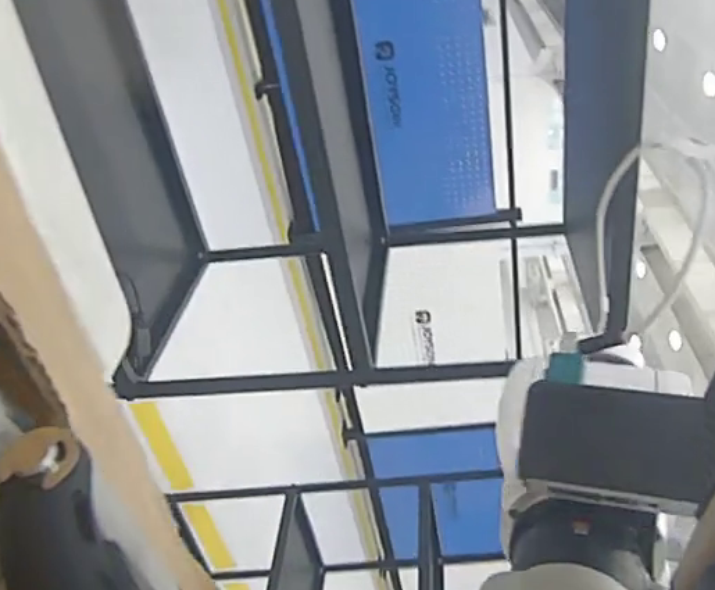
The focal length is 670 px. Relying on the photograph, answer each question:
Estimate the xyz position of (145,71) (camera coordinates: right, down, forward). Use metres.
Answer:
(-0.349, -0.367, 1.109)

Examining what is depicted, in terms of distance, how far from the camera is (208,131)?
262.9cm

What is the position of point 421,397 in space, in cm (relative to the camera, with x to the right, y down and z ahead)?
(35.2, 56.3, 366.9)

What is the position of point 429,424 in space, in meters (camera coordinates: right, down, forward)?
(0.401, 0.715, 3.699)

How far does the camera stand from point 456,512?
10.326ft

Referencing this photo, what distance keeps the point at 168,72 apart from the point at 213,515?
4.869 feet

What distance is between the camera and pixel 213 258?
4.128 ft

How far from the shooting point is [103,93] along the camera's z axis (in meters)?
0.99

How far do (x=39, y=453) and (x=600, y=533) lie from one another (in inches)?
9.52

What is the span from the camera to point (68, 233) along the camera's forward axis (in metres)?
0.52

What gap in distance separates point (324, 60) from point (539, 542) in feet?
2.06

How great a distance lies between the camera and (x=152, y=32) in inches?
88.43

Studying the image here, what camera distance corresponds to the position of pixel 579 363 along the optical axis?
8.18 inches

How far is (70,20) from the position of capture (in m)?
0.93

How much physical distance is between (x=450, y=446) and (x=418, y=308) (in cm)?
81.9

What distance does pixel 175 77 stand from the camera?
2.39 m
